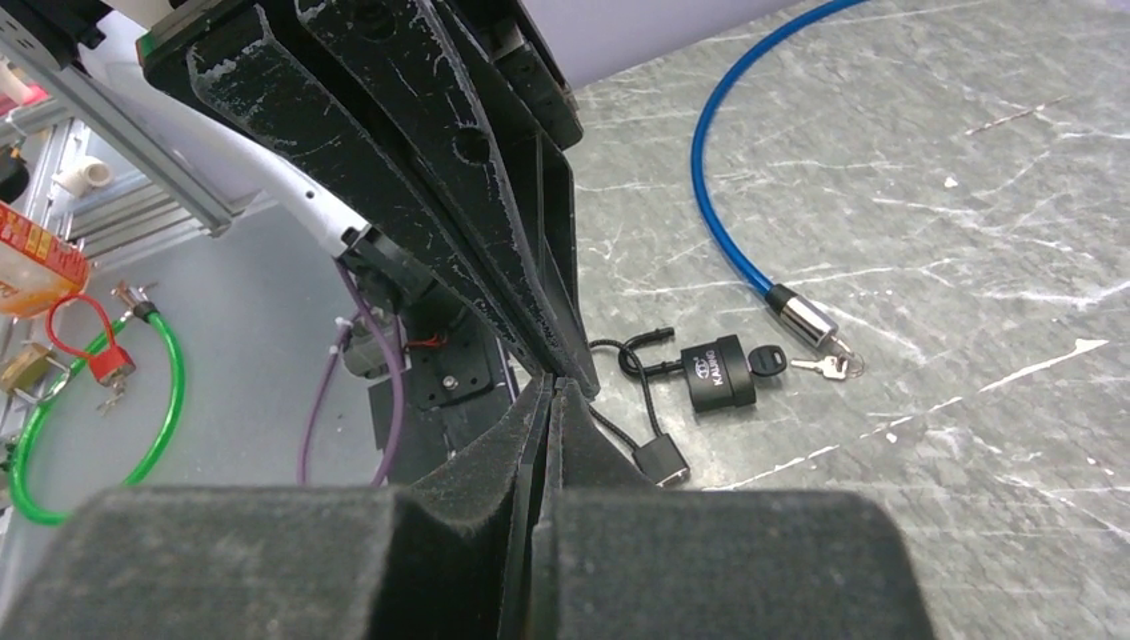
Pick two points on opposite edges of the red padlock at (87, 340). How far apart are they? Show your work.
Actual span ≈ 5.3 cm
Edge pixels: (69, 353), (111, 325)
Apparent span = √((111 - 69)² + (353 - 325)²) = 50 px
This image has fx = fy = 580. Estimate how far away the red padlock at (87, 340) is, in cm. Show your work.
Distance from the camera = focal length × actual span / apparent span = 580 × 5.3 / 50 = 61.5 cm
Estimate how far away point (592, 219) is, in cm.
59.3
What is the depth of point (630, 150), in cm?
63.2
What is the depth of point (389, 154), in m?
0.133
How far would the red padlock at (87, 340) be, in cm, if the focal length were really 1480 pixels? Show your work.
Distance from the camera = focal length × actual span / apparent span = 1480 × 5.3 / 50 = 156.9 cm
